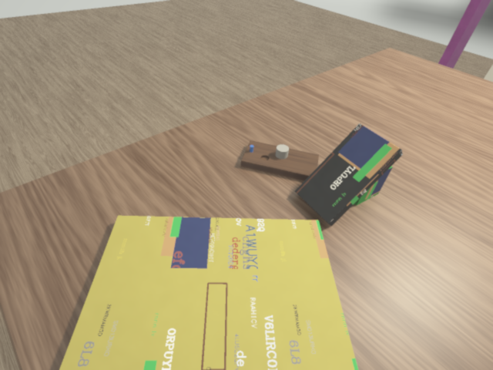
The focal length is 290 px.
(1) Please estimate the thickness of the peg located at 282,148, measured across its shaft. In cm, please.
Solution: 1.7
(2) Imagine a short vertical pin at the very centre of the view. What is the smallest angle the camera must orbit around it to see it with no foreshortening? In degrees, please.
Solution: 43
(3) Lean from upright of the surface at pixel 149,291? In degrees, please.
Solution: 90
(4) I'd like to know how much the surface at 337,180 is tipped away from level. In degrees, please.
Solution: 42
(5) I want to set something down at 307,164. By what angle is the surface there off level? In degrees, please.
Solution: 0
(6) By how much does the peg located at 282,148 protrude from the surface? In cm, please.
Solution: 1.2
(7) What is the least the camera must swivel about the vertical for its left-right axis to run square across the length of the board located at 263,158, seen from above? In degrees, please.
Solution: 79
